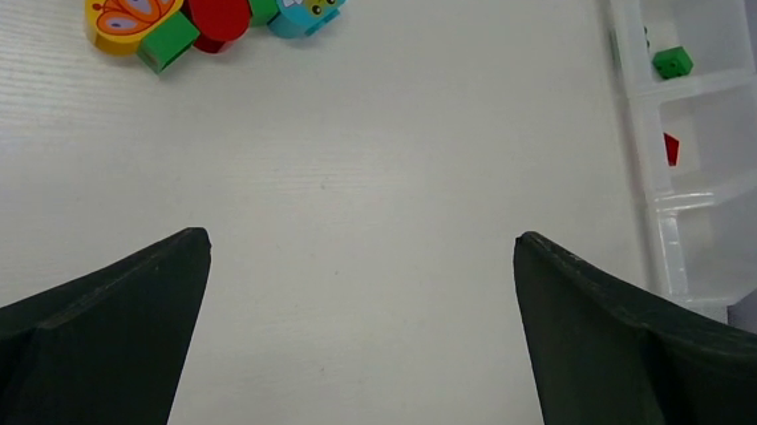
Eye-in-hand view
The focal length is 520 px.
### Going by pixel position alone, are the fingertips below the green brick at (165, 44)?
yes

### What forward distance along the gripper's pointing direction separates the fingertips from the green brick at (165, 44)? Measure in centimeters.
roughly 18.6 cm

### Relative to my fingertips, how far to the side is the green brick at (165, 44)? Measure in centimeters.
12.7 cm to the left

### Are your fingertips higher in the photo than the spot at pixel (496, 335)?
yes

